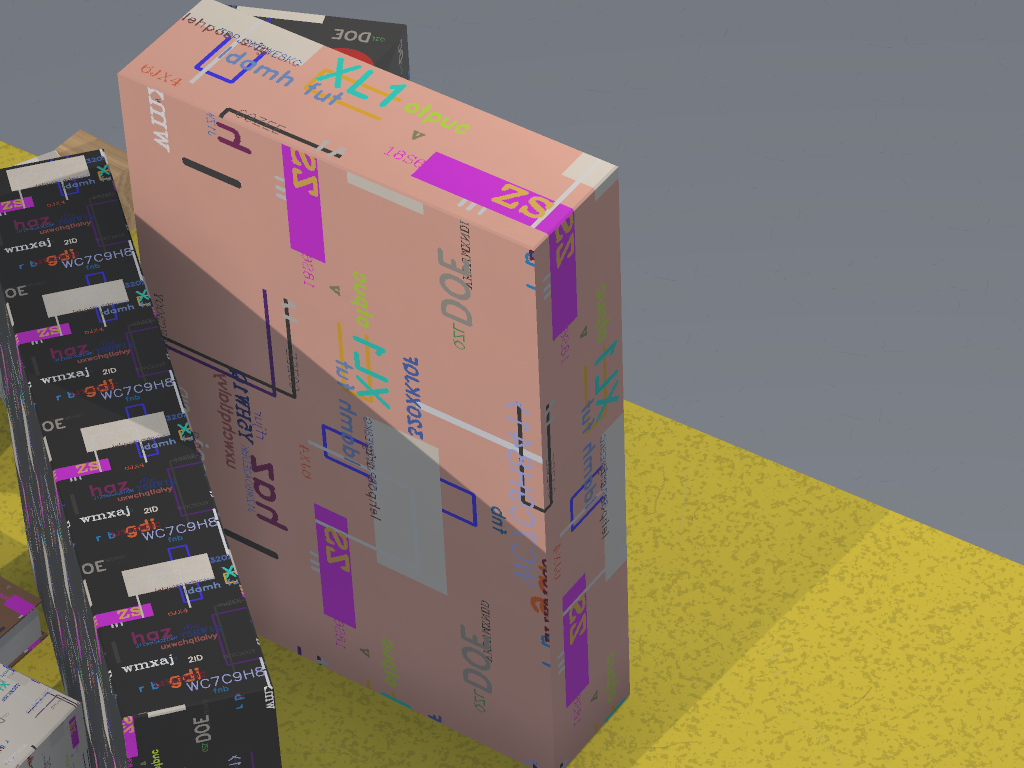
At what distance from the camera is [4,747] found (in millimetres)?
1680

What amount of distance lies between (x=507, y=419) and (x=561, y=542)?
69 mm

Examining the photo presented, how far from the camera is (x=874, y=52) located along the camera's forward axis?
11.116 ft

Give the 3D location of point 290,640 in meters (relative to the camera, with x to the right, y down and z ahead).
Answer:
(-0.092, 0.107, 1.817)

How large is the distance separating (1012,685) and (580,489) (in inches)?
9.01

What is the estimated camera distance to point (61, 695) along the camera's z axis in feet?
5.574

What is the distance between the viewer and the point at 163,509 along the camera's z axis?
61.95 inches

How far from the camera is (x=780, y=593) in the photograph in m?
1.837

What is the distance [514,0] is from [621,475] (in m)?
1.777

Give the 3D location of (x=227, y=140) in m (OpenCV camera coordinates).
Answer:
(-0.107, -0.091, 1.636)

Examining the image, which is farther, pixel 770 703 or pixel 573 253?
pixel 770 703

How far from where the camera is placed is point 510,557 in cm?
169.0

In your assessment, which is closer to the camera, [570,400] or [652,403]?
[570,400]

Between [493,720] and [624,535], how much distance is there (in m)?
0.098

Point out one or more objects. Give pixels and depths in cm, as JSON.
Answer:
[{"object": "box", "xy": [394, 373], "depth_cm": 166.3}]

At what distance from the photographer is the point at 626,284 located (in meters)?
3.201

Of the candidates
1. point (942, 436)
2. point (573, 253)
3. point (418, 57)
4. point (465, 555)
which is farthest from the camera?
point (418, 57)

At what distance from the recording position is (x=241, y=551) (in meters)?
1.798
